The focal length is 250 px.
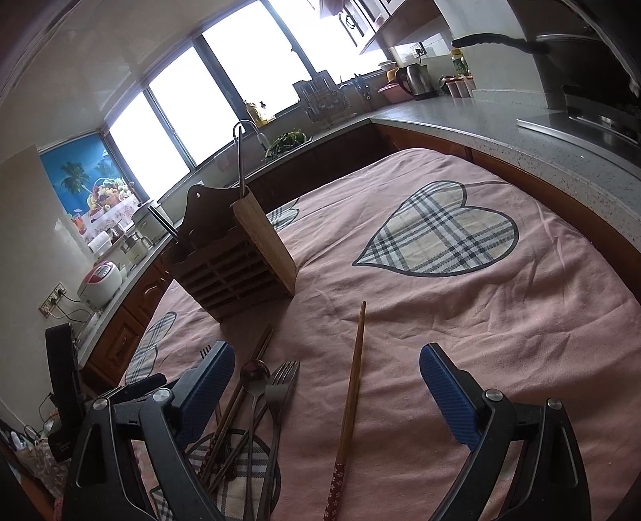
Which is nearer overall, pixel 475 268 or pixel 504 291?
pixel 504 291

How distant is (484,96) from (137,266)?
1.96m

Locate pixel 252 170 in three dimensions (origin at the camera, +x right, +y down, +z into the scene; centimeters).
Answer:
(-55.7, -79.0, 168.8)

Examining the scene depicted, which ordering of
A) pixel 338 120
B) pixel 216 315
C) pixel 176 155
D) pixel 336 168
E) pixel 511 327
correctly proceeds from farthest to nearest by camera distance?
pixel 176 155 > pixel 338 120 > pixel 336 168 > pixel 216 315 > pixel 511 327

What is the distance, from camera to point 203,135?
1747 millimetres

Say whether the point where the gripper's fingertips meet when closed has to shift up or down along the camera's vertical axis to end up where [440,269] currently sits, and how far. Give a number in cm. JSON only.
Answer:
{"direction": "up", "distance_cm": 4.2}

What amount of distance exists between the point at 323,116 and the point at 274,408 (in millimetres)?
1690

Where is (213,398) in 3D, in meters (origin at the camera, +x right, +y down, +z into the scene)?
(-0.048, 0.053, 0.088)

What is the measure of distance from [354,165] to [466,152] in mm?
951

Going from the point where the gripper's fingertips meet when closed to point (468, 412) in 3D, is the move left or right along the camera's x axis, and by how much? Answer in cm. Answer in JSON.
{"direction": "right", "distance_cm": 4.8}

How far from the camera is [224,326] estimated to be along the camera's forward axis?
13.26 inches

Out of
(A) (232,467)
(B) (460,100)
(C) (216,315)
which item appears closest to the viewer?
(A) (232,467)

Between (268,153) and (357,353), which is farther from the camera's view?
(268,153)

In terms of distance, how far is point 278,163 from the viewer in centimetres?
125.5

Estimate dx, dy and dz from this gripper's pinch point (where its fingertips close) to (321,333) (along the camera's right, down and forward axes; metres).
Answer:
(-0.005, 0.023, 0.115)

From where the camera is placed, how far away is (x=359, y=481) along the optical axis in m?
0.12

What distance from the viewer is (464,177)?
1.046 ft

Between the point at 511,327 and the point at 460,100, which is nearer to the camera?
the point at 511,327

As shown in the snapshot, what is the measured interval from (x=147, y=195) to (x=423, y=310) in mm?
2770

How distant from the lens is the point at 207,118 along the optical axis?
165.7 cm

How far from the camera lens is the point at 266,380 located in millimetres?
215

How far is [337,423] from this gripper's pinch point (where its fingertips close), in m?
0.08

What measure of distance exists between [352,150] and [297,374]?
1.28 metres

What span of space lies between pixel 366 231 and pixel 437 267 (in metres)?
0.14

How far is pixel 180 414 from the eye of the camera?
6.4 centimetres

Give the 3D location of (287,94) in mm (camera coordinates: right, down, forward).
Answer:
(-307, -1451, 1587)

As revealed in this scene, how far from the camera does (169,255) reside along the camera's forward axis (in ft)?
0.99
